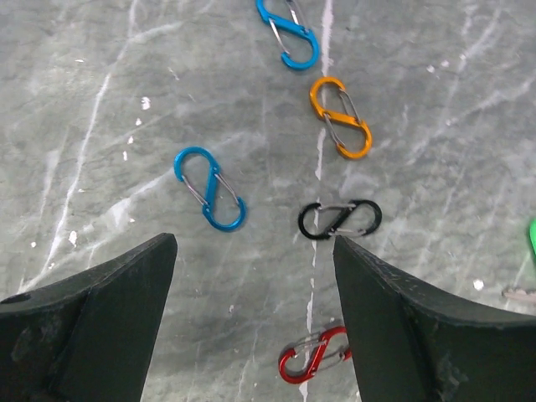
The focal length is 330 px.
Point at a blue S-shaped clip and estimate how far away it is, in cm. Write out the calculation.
Location: (214, 177)
Edge pixels: (182, 150), (238, 227)
Span in the image = √((238 − 182)² + (227 − 150)²) = 95 px
Physical span ≈ 5.3 cm
Depth = focal length × physical span ÷ span in the image = 330 × 5.3 ÷ 95 = 18.4 cm
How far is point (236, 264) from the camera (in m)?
0.192
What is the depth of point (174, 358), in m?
0.189
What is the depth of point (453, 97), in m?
0.208
